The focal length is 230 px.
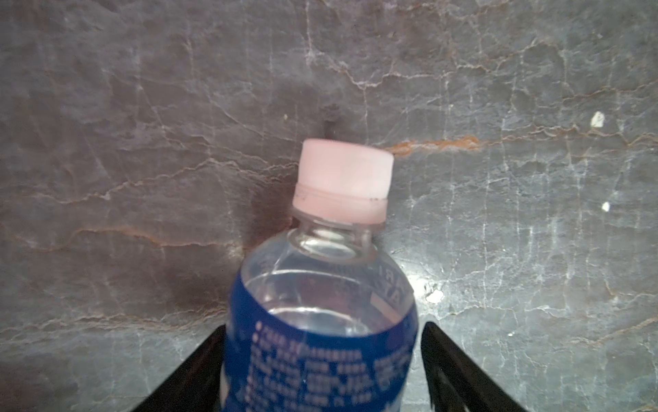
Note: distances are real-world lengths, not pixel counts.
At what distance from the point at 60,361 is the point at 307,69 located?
0.179 meters

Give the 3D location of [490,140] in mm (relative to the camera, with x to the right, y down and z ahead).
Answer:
(80, -29, 113)

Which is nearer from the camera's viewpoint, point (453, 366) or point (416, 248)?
point (453, 366)

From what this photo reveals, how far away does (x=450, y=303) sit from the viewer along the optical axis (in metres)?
0.126

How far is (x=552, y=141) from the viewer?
116 mm

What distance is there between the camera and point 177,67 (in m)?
0.098

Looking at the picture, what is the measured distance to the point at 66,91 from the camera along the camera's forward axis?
96mm

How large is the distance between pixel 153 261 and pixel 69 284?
1.57 inches

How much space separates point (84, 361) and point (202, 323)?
0.061m

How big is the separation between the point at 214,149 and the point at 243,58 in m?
0.038

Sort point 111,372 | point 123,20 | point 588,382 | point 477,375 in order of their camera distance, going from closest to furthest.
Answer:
point 477,375 → point 123,20 → point 111,372 → point 588,382

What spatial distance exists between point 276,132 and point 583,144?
0.153 meters

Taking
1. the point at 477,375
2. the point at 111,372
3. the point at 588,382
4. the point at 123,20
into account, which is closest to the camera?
the point at 477,375

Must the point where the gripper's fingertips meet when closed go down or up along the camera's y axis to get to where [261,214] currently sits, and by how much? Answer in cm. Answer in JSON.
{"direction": "up", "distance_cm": 4.6}

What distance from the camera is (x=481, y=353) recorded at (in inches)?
5.23

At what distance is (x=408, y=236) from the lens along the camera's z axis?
0.118 m

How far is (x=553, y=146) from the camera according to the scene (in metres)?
0.116

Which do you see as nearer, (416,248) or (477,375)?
(477,375)

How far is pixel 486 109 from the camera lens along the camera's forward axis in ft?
0.362

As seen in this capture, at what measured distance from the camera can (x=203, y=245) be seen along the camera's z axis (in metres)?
0.111

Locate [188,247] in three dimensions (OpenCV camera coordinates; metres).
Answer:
(-0.066, 0.019, 0.111)

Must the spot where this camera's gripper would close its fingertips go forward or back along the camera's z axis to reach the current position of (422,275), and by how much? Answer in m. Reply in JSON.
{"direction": "forward", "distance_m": 0.028}

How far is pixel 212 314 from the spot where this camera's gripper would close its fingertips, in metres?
0.061

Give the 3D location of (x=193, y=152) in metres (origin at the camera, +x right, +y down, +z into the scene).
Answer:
(-0.060, -0.022, 0.104)

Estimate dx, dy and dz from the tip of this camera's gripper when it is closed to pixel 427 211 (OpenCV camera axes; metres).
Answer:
(0.052, -0.047, 0.023)

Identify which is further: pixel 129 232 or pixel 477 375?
pixel 129 232

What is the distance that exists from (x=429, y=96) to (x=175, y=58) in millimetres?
112
